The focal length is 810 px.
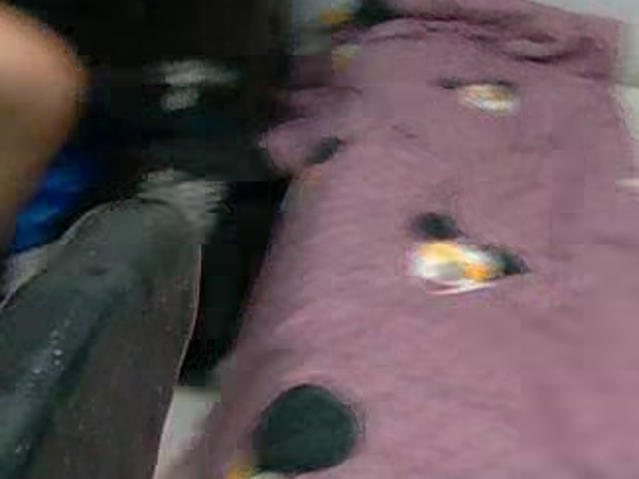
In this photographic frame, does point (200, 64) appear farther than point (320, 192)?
Yes

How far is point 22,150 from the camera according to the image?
0.87m

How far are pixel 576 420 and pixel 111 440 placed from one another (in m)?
0.59

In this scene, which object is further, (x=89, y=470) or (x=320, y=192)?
(x=320, y=192)

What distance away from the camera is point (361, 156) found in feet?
3.09

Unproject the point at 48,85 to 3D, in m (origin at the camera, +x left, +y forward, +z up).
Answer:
(0.280, 0.861, 0.161)

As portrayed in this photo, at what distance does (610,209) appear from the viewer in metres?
0.90

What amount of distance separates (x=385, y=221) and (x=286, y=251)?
0.11 m

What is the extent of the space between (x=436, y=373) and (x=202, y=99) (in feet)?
2.10

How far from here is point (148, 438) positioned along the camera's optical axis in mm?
89

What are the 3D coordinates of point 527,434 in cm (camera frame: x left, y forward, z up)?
(-15.7, 59.5, -14.7)

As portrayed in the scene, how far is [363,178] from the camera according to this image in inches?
35.68

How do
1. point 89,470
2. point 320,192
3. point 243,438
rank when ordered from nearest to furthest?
point 89,470 < point 243,438 < point 320,192

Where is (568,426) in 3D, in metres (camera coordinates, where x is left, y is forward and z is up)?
(-0.194, 0.609, -0.146)

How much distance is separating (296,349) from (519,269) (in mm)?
261

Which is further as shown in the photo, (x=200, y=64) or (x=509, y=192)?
(x=200, y=64)

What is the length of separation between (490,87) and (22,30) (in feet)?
2.09

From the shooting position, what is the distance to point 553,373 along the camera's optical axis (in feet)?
2.16

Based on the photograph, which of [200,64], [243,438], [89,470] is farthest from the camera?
[200,64]

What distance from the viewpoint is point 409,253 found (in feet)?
2.63

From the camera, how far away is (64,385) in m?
0.07

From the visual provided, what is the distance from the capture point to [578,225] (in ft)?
2.85

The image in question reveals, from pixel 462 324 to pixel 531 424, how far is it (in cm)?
13.2
